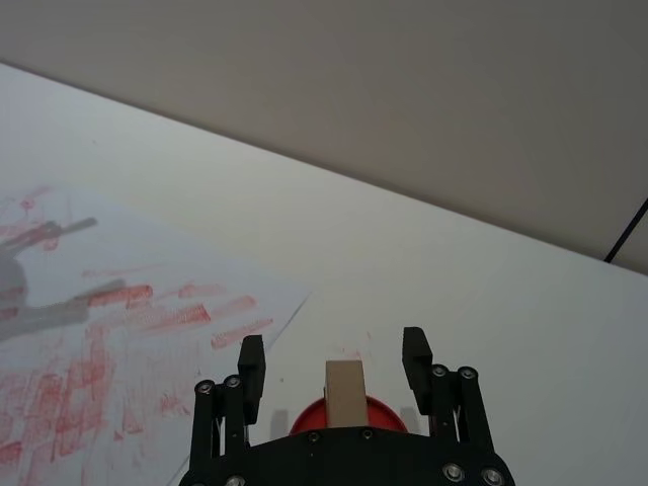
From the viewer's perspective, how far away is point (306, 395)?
239mm

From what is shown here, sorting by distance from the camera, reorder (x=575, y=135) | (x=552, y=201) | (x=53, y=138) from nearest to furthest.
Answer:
1. (x=575, y=135)
2. (x=552, y=201)
3. (x=53, y=138)

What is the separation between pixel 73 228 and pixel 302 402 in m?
0.24

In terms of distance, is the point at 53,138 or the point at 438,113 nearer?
the point at 438,113

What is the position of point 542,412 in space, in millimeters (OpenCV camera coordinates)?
(133, 102, 238)

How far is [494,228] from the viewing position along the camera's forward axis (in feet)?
1.15

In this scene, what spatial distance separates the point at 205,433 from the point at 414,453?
6.8 cm

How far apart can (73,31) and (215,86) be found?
0.704ft

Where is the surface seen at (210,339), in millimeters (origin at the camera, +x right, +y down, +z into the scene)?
(-72, 62, 258)

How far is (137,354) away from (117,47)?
38.9cm

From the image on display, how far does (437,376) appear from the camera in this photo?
0.483 ft

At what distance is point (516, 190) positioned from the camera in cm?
33.2

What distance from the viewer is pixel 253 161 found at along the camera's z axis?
42.0 cm

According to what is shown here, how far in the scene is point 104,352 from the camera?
9.63 inches

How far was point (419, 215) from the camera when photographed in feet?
1.20

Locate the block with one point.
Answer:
[344,389]

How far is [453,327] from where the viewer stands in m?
0.28
